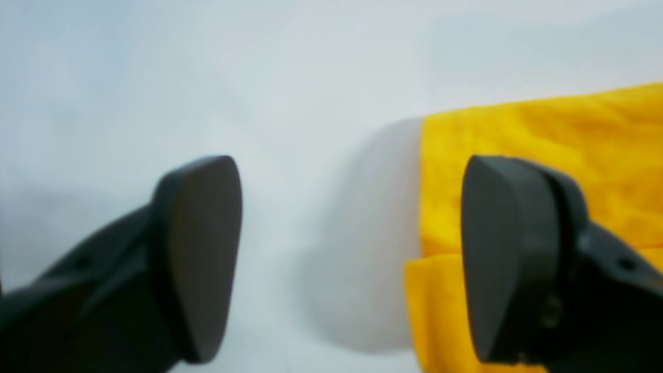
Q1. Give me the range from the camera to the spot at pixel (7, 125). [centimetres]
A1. 30.2 centimetres

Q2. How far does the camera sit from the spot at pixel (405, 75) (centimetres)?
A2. 20.9 centimetres

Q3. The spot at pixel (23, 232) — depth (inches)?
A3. 11.7 inches

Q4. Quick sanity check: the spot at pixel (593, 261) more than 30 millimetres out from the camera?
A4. Yep

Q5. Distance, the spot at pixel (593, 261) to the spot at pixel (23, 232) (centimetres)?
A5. 31.7 centimetres

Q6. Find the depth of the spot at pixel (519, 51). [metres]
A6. 0.192 metres

